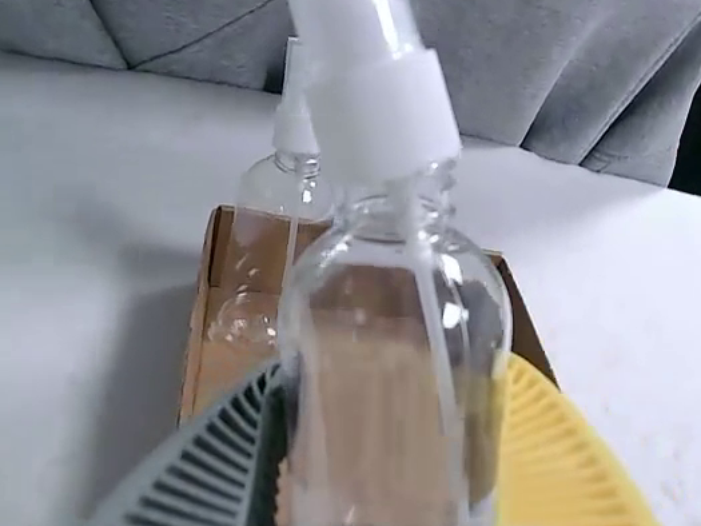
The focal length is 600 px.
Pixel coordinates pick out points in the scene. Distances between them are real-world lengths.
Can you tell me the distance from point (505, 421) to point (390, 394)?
0.022m

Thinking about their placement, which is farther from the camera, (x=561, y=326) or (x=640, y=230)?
(x=640, y=230)

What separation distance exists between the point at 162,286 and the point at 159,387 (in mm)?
60

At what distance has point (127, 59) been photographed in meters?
0.392

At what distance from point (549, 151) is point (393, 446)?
44.0 centimetres

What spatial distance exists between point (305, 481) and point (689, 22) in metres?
0.393

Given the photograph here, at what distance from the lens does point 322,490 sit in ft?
0.354

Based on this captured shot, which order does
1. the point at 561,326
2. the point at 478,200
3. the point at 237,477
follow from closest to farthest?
the point at 237,477
the point at 561,326
the point at 478,200

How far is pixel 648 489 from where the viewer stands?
29.2 centimetres

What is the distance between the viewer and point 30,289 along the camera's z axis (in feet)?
0.948

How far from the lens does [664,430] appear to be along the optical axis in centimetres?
32.3

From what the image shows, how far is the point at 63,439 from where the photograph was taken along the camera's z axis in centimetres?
24.3

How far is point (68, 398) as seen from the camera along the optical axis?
256 millimetres

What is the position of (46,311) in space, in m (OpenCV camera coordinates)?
(-0.138, 0.022, 0.282)

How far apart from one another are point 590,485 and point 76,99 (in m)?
0.388

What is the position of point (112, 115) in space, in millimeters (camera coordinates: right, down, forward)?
(-150, -93, 387)

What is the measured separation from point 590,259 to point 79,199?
333 millimetres

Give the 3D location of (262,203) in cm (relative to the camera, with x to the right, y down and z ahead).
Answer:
(-3.6, -2.5, 24.9)

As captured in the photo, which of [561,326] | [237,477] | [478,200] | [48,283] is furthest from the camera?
[478,200]

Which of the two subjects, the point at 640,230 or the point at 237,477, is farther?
the point at 640,230

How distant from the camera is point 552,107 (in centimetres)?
44.7

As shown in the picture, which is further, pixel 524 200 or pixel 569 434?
pixel 524 200

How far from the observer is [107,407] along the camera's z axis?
0.843ft
